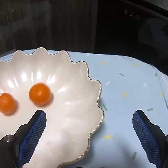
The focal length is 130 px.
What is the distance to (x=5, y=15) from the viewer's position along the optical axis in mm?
388

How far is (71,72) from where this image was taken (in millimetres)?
287

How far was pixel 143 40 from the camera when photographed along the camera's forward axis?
0.420 m

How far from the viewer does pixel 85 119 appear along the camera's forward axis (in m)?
0.228

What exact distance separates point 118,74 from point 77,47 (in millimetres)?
419

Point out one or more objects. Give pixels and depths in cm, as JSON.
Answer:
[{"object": "cloth", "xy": [130, 81], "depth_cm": 32.4}, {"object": "black dishwasher", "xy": [162, 29], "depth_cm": 32.9}]

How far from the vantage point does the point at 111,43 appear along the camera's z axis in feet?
1.893

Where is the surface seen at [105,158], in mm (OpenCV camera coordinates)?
(36, 133, 205)

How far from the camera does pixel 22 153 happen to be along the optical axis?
0.222 ft

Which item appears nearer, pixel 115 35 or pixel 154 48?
pixel 154 48

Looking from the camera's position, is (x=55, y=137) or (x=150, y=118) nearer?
(x=55, y=137)

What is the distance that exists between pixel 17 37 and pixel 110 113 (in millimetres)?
470

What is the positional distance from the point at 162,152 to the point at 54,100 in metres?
0.248

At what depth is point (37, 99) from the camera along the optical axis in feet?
0.819

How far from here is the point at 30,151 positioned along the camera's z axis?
0.079m

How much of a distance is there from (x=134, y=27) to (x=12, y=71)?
0.421 m

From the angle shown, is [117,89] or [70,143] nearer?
[70,143]

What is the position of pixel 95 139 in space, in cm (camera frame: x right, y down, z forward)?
(2.1, 10.4, 23.2)
